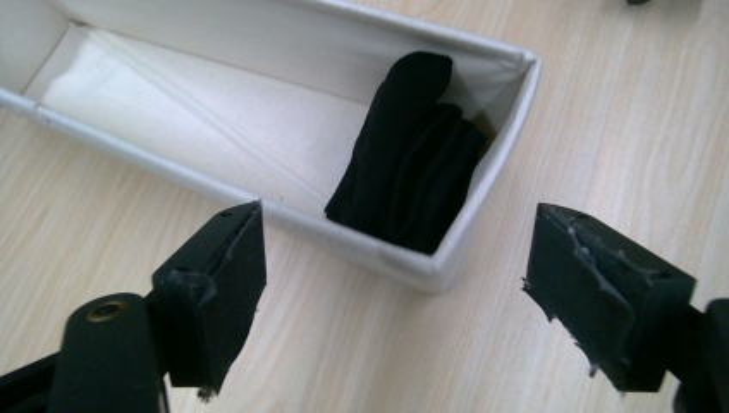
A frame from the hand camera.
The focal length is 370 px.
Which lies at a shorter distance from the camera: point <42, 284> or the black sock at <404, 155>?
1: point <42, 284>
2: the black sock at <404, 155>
2

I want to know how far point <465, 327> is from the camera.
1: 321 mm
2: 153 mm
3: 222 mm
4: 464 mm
3

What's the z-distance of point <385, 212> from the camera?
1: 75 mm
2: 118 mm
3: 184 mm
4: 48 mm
3

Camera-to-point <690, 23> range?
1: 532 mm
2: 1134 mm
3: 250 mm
3

